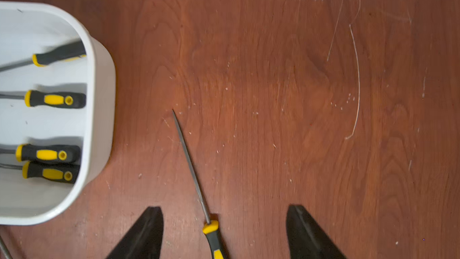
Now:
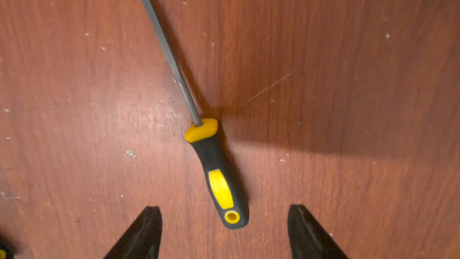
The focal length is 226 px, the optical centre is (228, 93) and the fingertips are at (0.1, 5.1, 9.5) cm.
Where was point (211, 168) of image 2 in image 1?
[215, 249]
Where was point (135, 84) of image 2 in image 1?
[178, 202]
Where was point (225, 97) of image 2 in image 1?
[222, 208]
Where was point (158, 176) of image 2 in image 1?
[182, 258]
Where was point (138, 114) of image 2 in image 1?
[177, 218]
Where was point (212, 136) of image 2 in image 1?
[215, 230]
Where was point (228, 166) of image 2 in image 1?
[223, 248]
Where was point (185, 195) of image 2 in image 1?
out of view
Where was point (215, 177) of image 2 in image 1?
[217, 254]
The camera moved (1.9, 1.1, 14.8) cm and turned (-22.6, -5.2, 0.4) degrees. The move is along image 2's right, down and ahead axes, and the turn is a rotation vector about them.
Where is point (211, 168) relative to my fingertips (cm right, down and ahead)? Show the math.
In image 1: (215, 249)
Lens distortion: small, but non-square pixels can throw off triangulation
Estimated depth ~ 11.4 cm
Right of the camera ~ -0.8 cm
Down from the camera ~ 3.6 cm
Offset = (right, down, depth) - fingertips = (-0.8, 3.6, 11.4) - (0.1, 5.1, 9.5) = (-0.9, -1.5, 1.9) cm
Would the fingertips close on that exact spot? no
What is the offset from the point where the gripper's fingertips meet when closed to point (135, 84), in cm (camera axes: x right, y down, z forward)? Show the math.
In image 1: (178, 202)
Lens distortion: small
Corrected for the turn = (178, 202) rotated by (22.6, 5.2, -0.4) degrees = (204, 105)
Disparity in x = 204 - 135 = 69 px
Pixels from centre = 204 - 228 = -24 px
Depth = (focal length * move right - pixels from centre * move ahead) / disparity = (226 * 1.9 - (-24) * 14.8) / 69 = (429.4 - (-355.2)) / 69 = 784.6 / 69 = 11.4 cm
Right of the camera = (x - centre x) * depth / focal length = (135 - 228) * 11.4 / 226 = -4.7 cm
Down from the camera = (y - centre y) * depth / focal length = (84 - 93) * 11.4 / 226 = -0.5 cm
Offset = (right, down, depth) - fingertips = (-4.7, -0.5, 11.4) - (0.1, 5.1, 9.5) = (-4.8, -5.6, 1.9) cm
Would the fingertips close on that exact spot? no
